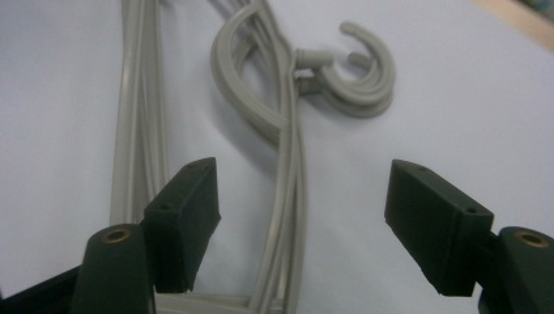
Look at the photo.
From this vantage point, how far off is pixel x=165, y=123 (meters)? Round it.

0.20 m, roughly.

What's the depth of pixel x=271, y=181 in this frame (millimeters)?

The camera is 192 mm from pixel x=271, y=181.

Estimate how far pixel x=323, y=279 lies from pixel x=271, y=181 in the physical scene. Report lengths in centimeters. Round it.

Roughly 7 cm.

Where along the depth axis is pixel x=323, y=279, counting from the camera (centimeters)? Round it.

17 cm from the camera.

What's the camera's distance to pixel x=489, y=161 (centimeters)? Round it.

About 22 cm from the camera.

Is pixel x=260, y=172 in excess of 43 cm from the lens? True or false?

False.

